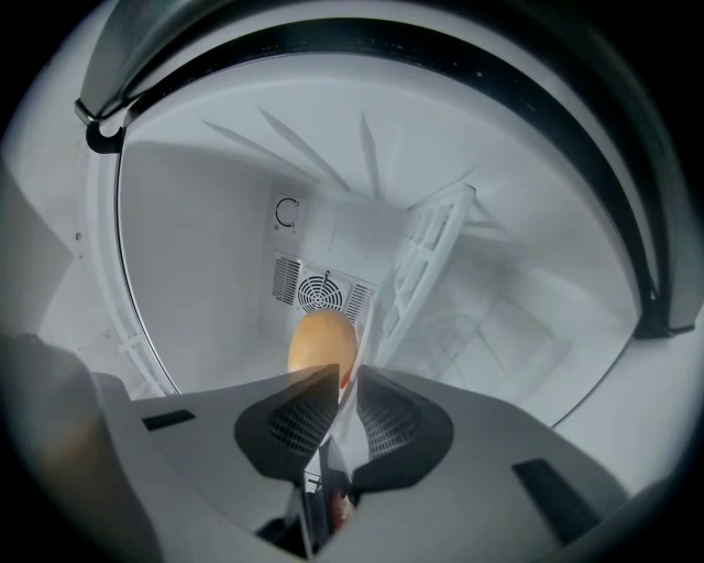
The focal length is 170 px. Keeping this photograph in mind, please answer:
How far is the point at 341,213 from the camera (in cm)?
22.8

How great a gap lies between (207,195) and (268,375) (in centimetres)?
31.4

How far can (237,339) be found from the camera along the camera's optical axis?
280 millimetres

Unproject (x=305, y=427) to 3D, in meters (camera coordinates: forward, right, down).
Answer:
(0.072, -0.024, 0.078)

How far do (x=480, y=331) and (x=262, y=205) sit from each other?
380 mm

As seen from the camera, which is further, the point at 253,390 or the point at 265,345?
the point at 265,345

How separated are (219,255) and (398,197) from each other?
0.747 ft

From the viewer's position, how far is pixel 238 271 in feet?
0.770

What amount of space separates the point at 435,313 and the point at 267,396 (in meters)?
0.261

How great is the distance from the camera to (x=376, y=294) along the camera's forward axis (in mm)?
245

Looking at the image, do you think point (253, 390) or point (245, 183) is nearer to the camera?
point (253, 390)

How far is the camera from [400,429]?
0.064 metres

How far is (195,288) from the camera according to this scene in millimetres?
164

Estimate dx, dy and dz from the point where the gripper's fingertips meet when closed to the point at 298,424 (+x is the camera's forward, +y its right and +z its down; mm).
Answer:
(-40, -19, 18)

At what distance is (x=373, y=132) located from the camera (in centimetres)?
4.6

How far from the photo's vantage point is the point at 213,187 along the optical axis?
0.450 ft

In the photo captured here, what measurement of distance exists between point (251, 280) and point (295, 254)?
99 millimetres

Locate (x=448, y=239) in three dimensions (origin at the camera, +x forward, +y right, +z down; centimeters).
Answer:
(6.6, 4.3, -1.9)

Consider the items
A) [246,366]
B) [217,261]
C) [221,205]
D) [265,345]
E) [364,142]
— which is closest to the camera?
[364,142]

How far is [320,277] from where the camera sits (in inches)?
10.45

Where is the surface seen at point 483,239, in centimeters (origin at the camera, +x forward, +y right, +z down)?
(13.4, 13.0, -4.3)

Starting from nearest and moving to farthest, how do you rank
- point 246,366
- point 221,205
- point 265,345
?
point 221,205 < point 246,366 < point 265,345

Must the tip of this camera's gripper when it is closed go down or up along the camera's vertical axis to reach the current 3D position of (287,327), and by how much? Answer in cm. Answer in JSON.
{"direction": "down", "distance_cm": 3.7}

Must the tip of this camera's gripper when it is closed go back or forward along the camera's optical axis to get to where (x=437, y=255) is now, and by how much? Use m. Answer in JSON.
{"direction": "back", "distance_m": 0.036}

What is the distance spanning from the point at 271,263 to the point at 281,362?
8.22 inches

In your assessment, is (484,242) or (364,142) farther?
(484,242)

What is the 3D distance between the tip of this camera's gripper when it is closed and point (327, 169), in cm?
14.2
